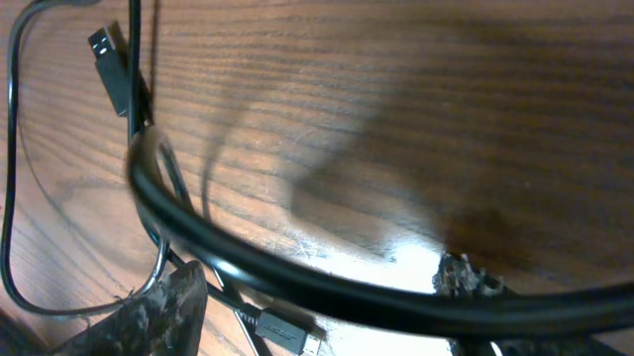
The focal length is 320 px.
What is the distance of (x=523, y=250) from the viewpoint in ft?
0.28

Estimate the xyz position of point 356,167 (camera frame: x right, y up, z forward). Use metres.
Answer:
(0.013, 0.003, 0.103)

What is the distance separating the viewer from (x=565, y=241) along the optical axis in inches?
3.11

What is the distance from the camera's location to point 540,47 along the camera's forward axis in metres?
0.07

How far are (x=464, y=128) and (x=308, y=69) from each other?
2.00 inches

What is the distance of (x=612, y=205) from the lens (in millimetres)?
73

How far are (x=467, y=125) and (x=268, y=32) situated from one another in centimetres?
7.1

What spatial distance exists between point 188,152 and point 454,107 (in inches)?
4.31

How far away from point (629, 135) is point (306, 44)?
0.281 ft

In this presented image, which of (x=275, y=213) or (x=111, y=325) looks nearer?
(x=111, y=325)

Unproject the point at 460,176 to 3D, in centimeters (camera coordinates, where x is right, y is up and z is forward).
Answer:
(4.0, 0.0, 8.8)

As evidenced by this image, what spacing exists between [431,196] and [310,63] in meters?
0.06

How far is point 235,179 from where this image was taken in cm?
13.1

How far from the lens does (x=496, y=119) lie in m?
0.08

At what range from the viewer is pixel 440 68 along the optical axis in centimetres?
8.5

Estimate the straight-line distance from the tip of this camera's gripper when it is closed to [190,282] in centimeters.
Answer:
3.5

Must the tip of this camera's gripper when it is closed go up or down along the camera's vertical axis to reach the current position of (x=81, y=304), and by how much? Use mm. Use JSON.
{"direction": "down", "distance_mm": 61}

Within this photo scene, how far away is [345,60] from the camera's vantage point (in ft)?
0.32

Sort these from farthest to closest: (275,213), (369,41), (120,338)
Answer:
(275,213) > (369,41) > (120,338)

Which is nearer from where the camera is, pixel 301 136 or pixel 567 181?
pixel 567 181

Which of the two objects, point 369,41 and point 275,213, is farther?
point 275,213

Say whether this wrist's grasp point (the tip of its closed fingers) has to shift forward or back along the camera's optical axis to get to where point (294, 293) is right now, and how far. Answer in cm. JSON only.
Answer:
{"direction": "back", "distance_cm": 4.1}

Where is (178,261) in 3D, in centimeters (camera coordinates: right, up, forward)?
(-6.7, -4.2, 15.9)

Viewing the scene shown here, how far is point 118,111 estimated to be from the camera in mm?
149

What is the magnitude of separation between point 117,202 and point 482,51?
0.19 m

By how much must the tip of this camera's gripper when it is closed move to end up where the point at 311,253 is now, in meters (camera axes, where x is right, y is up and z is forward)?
(-0.001, 0.006, 0.025)

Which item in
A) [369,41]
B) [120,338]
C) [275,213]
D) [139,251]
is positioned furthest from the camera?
[139,251]
